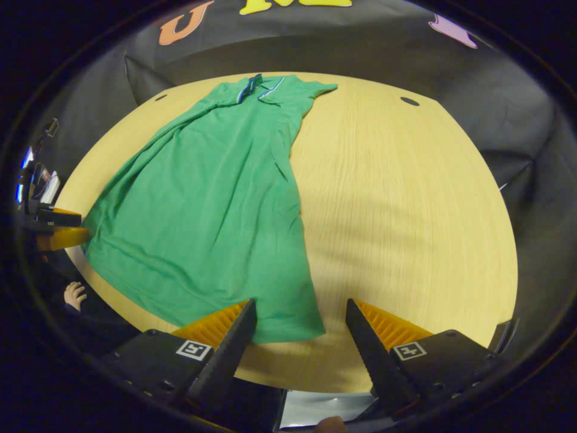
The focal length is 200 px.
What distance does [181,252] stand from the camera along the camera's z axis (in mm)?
159

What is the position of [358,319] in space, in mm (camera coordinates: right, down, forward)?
(48, 81, 109)

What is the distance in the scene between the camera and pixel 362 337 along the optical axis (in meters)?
0.093

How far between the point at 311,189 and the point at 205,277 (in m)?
0.141

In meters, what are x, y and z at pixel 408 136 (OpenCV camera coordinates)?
(0.196, -0.154, 0.247)

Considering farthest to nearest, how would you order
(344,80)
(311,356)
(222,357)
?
(344,80) → (311,356) → (222,357)

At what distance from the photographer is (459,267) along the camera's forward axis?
0.138 metres

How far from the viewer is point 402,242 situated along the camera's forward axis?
16.0 centimetres

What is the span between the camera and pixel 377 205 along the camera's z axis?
182mm

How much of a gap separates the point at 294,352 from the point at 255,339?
0.034 meters

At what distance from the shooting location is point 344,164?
0.701 ft

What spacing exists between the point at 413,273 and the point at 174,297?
0.221 meters

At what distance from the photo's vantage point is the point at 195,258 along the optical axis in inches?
6.15

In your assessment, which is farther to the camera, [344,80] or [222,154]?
[344,80]

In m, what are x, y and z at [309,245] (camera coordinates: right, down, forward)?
(0.019, 0.028, 0.166)

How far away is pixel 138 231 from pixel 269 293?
0.170m

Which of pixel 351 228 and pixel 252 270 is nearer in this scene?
pixel 252 270

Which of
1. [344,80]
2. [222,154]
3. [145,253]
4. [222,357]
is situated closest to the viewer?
[222,357]

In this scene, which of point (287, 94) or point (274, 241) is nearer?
point (274, 241)

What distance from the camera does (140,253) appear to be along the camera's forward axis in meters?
0.155

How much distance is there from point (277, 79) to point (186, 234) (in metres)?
0.497

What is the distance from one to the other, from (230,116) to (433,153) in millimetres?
345

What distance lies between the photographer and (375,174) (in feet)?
0.671
